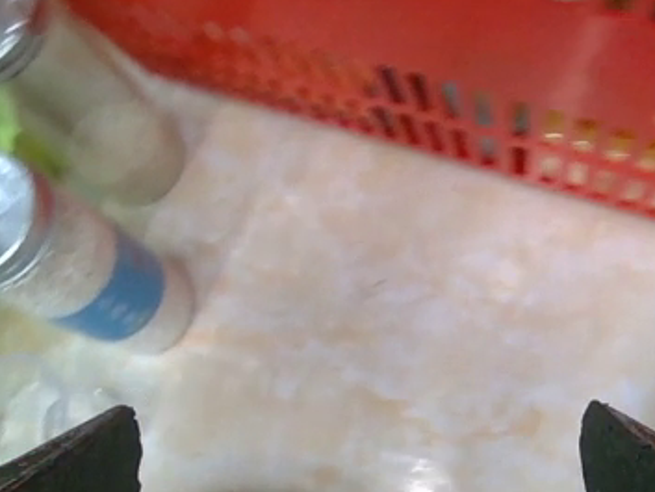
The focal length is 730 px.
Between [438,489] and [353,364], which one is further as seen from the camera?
[353,364]

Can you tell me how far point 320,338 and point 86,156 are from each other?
16.2cm

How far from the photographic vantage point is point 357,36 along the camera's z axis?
309 millimetres

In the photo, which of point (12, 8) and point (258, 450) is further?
point (258, 450)

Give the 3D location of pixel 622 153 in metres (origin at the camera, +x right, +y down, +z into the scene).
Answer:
(0.129, -0.041, 0.315)

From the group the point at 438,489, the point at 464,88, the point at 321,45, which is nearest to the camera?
the point at 464,88

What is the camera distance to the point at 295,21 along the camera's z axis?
320mm

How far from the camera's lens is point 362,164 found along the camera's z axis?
44.0 cm

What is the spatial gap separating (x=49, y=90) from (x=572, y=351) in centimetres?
28.9

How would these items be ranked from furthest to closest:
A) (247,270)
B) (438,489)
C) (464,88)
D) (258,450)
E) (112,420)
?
(247,270), (258,450), (438,489), (464,88), (112,420)

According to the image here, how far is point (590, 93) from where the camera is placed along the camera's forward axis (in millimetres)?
273

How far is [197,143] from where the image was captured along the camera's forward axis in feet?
1.56

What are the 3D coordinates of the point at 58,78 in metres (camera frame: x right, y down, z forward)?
(-0.125, -0.077, 0.360)

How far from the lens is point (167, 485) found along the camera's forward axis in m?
0.40

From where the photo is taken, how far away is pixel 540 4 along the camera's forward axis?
23.0 cm

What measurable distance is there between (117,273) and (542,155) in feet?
0.70

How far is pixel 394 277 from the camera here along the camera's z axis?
0.41 m

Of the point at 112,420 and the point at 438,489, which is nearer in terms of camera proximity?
the point at 112,420

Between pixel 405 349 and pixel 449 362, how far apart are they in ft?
0.08

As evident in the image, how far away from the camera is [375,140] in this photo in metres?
0.44

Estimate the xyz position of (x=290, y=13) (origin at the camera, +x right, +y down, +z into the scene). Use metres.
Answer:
(-0.015, -0.096, 0.316)

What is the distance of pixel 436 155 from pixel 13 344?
0.28m

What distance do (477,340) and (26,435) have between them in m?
0.27
